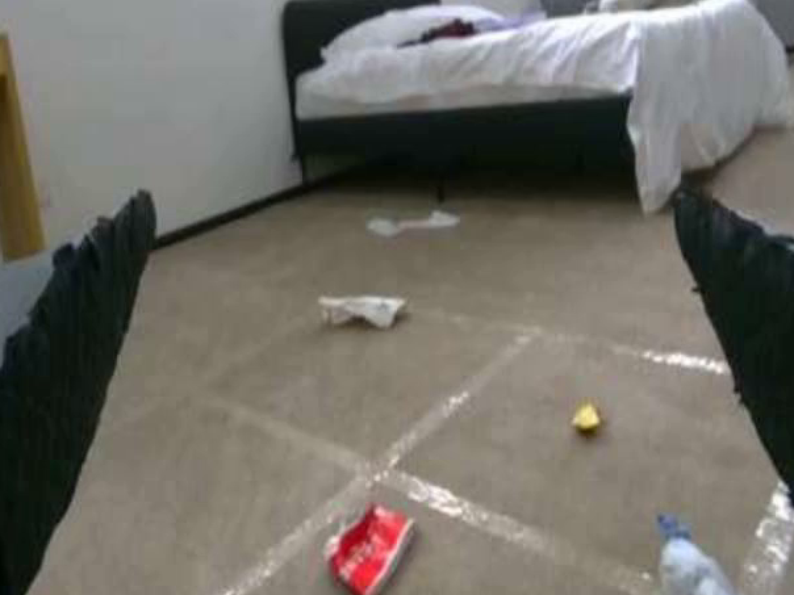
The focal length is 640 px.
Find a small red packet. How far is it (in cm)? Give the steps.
Pixel: (363, 554)
Edge pixels: (340, 581), (405, 516)
Apparent size = sqrt((405 - 340)**2 + (581 - 516)**2) = 92 px
Physical size ~ 13.7 cm
Distance from the camera = focal length * physical size / apparent size = 640 * 13.7 / 92 = 95.3 cm
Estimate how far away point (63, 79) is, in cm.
266.4
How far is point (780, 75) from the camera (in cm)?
308.1
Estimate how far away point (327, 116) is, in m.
3.364
